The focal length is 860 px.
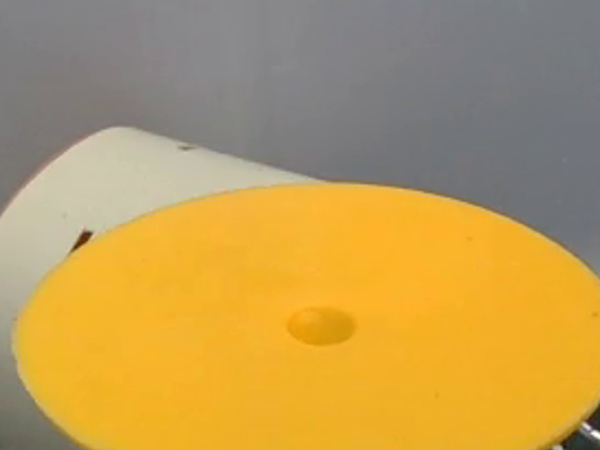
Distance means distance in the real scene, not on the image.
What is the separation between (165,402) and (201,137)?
61.5cm

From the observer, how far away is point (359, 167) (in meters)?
0.725

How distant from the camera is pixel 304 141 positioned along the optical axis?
70.8 centimetres

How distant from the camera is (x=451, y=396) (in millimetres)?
93

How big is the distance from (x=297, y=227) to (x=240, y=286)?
18 mm

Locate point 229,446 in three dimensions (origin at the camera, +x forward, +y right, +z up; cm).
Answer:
(8.7, -0.7, -2.2)

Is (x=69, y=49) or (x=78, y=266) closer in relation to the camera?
(x=78, y=266)

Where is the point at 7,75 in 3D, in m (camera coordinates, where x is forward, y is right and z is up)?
(0.648, -0.215, 0.110)

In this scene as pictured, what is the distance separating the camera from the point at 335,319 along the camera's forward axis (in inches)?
4.28

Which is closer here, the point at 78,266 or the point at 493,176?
the point at 78,266

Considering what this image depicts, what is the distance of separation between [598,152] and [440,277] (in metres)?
0.674

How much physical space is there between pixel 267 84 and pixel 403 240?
1.857 ft

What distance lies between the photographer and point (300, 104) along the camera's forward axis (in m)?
0.690

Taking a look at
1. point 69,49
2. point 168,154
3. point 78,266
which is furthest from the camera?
point 69,49

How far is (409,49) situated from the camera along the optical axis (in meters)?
0.673

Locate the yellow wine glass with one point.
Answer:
(310,339)

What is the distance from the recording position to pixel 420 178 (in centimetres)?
73.7

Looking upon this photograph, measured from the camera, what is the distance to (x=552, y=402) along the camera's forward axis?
9.0 centimetres
